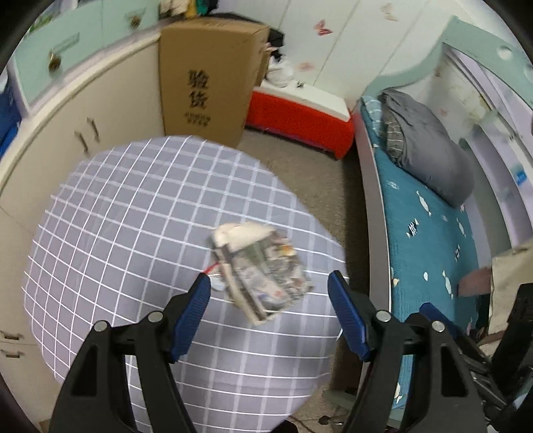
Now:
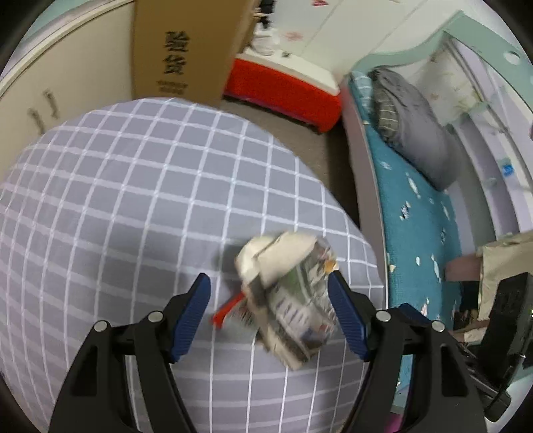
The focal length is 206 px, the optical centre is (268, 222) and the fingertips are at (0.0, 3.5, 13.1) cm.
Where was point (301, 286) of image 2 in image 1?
[260, 260]
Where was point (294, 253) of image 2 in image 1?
[253, 235]
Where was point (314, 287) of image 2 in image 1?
[272, 263]
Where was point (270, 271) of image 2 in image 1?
[234, 243]
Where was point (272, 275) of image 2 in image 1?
[236, 246]
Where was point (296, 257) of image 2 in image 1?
[254, 238]
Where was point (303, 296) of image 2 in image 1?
[262, 268]
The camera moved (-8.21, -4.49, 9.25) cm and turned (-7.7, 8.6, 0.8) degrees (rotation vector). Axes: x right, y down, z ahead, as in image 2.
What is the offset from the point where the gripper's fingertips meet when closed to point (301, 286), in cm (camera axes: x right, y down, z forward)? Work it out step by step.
In image 1: (260, 260)
Lens distortion: small
Corrected for the turn = (260, 260) rotated by (7.7, -8.6, -0.8) degrees = (229, 233)
Shift in x = 229 - 301 = -72 px
Pixels from centre = 229 - 268 = -39 px
Depth = (focal length * move right - pixels from centre * move ahead) / shift = (206 * (-8.21) - (-39) * 9.25) / (-72) = (-1691.26 - (-360.75)) / (-72) = -1330.51 / (-72) = 18.5 cm
Right of the camera: about 3.1 cm
Down from the camera: about 6.0 cm
From the fingertips = (right, down, depth) - fingertips = (3.1, 6.0, 18.5) - (0.0, 3.5, 13.1) = (3.1, 2.5, 5.4) cm
Would closing now pinch that exact spot? no
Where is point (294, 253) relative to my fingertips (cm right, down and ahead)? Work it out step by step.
In image 1: (253, 235)
Lens distortion: small
Corrected for the turn = (253, 235) rotated by (7.7, -8.6, -0.8) degrees = (221, 208)
Shift in x = 221 - 294 = -73 px
Pixels from centre = 221 - 268 = -47 px
Depth = (focal length * move right - pixels from centre * move ahead) / shift = (206 * (-8.21) - (-47) * 9.25) / (-73) = (-1691.26 - (-434.75)) / (-73) = -1256.51 / (-73) = 17.2 cm
Right of the camera = (x - centre x) * depth / focal length = (294 - 268) * 17.2 / 206 = 2.2 cm
Down from the camera = (y - centre y) * depth / focal length = (253 - 222) * 17.2 / 206 = 2.6 cm
From the fingertips = (right, down, depth) - fingertips = (2.2, 2.6, 17.2) - (0.0, 3.5, 13.1) = (2.2, -0.9, 4.1) cm
Would closing now pinch that exact spot? no
